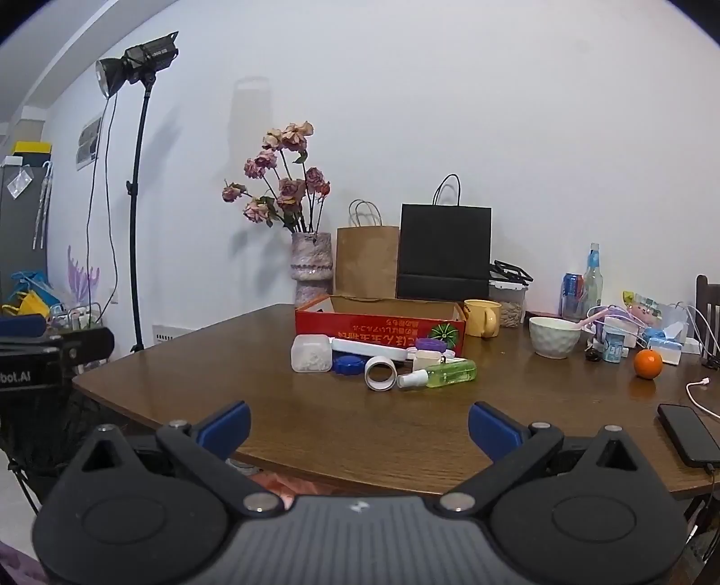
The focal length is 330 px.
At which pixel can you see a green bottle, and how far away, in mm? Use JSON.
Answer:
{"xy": [439, 375], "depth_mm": 475}

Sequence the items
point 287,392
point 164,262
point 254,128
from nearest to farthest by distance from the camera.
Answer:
point 287,392, point 254,128, point 164,262

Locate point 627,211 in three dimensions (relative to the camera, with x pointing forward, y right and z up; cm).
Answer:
(76.8, 84.6, 35.8)

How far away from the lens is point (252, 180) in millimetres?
1112

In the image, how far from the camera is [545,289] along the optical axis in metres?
0.917

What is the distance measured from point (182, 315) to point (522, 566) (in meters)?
1.552

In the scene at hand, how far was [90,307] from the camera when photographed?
1.522 meters

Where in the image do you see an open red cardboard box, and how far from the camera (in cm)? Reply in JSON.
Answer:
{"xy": [380, 331], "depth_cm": 62.8}

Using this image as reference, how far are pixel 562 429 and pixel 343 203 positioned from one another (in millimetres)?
926

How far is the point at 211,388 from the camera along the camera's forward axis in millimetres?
449

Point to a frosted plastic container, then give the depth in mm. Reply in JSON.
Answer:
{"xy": [312, 353], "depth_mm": 530}

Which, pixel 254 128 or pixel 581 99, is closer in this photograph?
pixel 581 99

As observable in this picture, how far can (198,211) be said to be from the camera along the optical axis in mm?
1217

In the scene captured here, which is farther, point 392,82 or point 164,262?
point 164,262

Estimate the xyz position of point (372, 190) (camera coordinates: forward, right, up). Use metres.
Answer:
(1.007, 0.034, 0.426)

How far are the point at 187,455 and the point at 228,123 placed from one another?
1.420m

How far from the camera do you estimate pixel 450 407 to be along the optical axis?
41.7cm

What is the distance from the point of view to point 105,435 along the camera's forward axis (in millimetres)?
66

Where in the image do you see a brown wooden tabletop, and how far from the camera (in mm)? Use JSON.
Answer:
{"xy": [315, 432], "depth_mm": 354}

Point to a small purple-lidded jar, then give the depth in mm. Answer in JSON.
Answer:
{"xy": [429, 353], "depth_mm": 533}

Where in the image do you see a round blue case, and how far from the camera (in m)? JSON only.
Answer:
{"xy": [348, 365], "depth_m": 0.522}

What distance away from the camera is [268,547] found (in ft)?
0.138

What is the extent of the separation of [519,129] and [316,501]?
111.7cm
